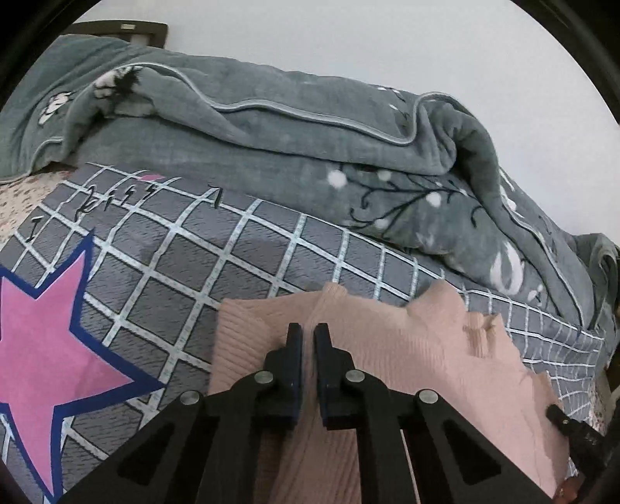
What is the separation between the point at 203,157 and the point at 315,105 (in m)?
0.134

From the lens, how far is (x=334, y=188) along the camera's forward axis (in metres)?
0.230

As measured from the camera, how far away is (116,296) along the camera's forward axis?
116 millimetres

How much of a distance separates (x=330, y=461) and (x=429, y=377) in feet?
0.326

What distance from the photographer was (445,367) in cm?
14.8

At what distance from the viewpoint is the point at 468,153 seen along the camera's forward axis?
220 millimetres

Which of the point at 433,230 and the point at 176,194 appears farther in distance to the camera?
the point at 433,230

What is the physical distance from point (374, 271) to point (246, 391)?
0.542 feet

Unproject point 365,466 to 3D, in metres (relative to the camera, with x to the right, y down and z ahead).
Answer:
(0.016, 0.052, 0.046)

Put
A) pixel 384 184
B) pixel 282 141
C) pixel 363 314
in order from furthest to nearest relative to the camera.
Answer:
pixel 384 184 > pixel 282 141 > pixel 363 314

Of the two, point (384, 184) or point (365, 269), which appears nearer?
point (365, 269)

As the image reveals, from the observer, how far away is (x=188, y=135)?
0.199m

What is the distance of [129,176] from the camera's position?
168 millimetres

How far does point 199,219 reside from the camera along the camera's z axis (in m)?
0.165

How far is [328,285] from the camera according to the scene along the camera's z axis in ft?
0.554

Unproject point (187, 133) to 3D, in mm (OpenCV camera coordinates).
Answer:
(-125, -143, 198)

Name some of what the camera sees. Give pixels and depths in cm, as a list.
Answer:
- checked bedspread (232, 264): 15.9 cm
- pink sweater (407, 349): 15.1 cm
- grey blanket (310, 155): 21.9 cm

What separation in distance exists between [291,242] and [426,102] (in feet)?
0.776
